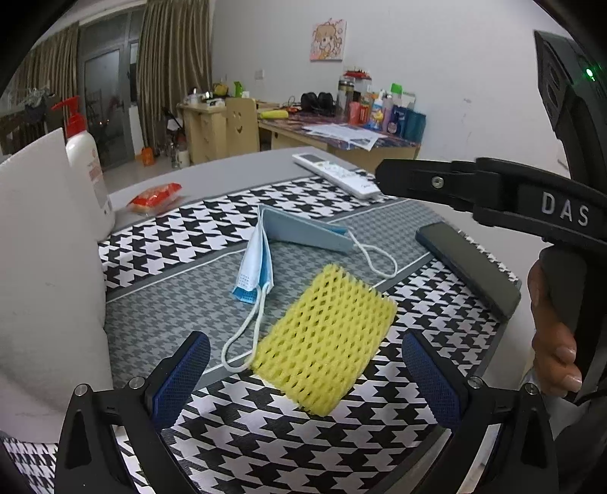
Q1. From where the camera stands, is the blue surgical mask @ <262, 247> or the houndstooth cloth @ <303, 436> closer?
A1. houndstooth cloth

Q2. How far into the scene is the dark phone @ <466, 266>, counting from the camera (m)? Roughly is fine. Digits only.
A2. 0.23

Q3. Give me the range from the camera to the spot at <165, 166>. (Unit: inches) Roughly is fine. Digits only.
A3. 92

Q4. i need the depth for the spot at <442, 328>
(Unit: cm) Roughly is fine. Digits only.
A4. 18

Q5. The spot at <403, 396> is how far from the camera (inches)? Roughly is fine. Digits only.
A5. 5

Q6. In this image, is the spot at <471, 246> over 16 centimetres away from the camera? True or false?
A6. true

